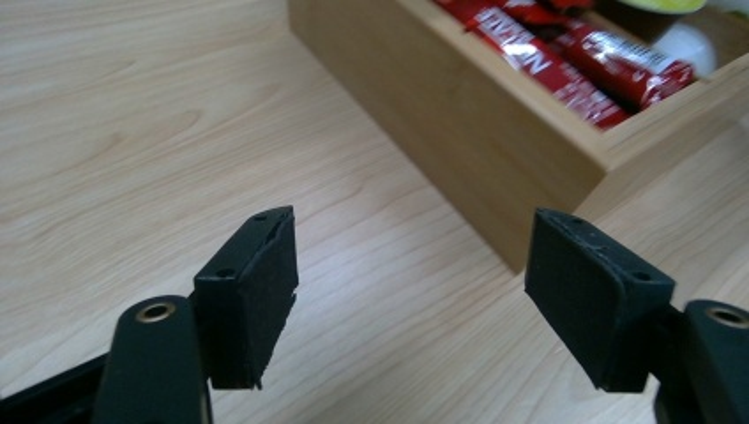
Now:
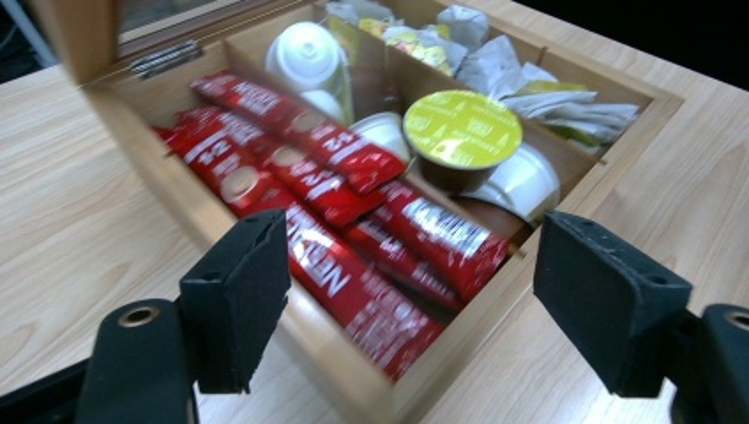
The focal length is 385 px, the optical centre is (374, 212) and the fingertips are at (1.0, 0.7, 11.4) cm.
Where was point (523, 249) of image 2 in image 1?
[710, 77]
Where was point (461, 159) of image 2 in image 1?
[650, 2]
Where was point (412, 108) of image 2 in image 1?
out of view
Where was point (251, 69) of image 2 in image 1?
out of view
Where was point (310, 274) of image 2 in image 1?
[513, 57]
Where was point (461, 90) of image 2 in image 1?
out of view
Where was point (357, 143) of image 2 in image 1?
out of view
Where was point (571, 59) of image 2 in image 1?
out of view
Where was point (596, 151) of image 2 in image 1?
out of view
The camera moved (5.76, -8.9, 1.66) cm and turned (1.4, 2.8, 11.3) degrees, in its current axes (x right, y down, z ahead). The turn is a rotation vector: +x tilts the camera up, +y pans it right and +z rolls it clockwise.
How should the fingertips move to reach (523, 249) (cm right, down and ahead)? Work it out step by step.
In image 1: (710, 77)
Lens distortion: small
Corrected for the turn = (710, 77) rotated by (-1.4, -2.8, -11.3) degrees = (645, 34)
Shift in y = 34 - 249 = -215 px
Pixels from centre = 34 - 212 = -178 px
Depth = (focal length * move down - pixels from centre * move ahead) / shift = (385 * (-8.9) - (-178) * 1.66) / (-215) = (-3426.5 - (-295.48)) / (-215) = -3131.02 / (-215) = 14.6 cm
Right of the camera = (x - centre x) * depth / focal length = (523 - 374) * 14.6 / 385 = 5.7 cm
Down from the camera = (y - centre y) * depth / focal length = (249 - 212) * 14.6 / 385 = 1.4 cm
Offset = (right, down, depth) - fingertips = (5.7, 1.4, 14.6) - (1.0, 0.7, 11.4) = (4.7, 0.7, 3.2) cm
Between the fingers? no
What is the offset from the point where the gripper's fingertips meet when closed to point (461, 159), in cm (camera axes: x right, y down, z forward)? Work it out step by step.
In image 1: (650, 2)
Lens distortion: small
Corrected for the turn = (650, 2) rotated by (-1.4, -2.8, -11.3) degrees = (576, -26)
Shift in y = -26 - 159 = -185 px
Pixels from centre = -26 - 212 = -238 px
Depth = (focal length * move down - pixels from centre * move ahead) / shift = (385 * (-8.9) - (-238) * 1.66) / (-185) = (-3426.5 - (-395.08)) / (-185) = -3031.42 / (-185) = 16.4 cm
Right of the camera = (x - centre x) * depth / focal length = (461 - 374) * 16.4 / 385 = 3.7 cm
Down from the camera = (y - centre y) * depth / focal length = (159 - 212) * 16.4 / 385 = -2.3 cm
Offset = (right, down, depth) - fingertips = (3.7, -2.3, 16.4) - (1.0, 0.7, 11.4) = (2.7, -3.0, 5.0) cm
Between the fingers? no
